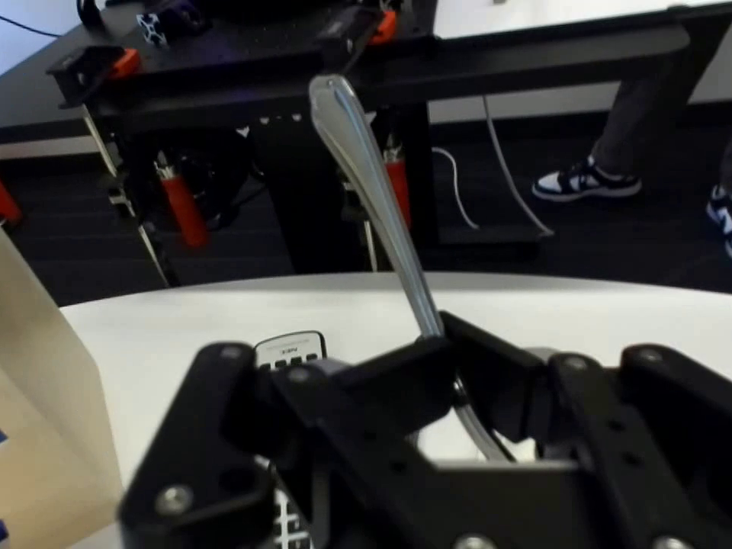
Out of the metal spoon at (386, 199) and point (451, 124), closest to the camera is the metal spoon at (386, 199).
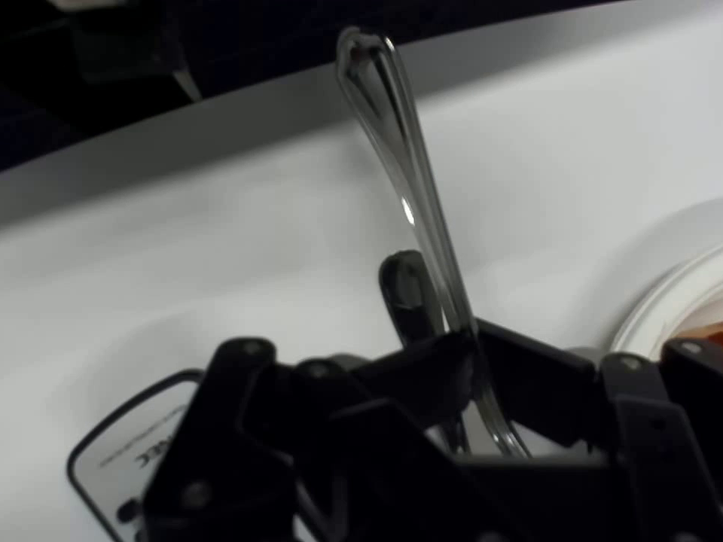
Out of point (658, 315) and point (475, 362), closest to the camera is point (475, 362).
